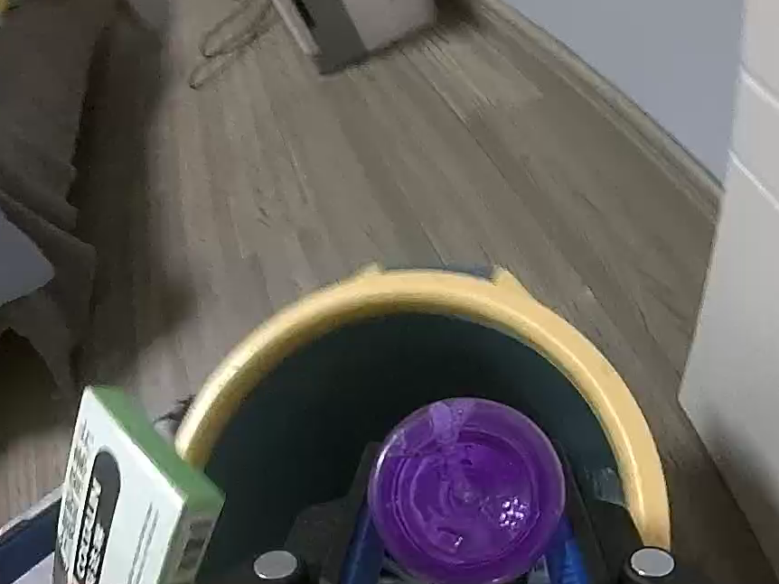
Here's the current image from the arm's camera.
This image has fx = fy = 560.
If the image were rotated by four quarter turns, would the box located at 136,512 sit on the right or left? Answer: left
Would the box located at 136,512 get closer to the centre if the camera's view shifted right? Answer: no
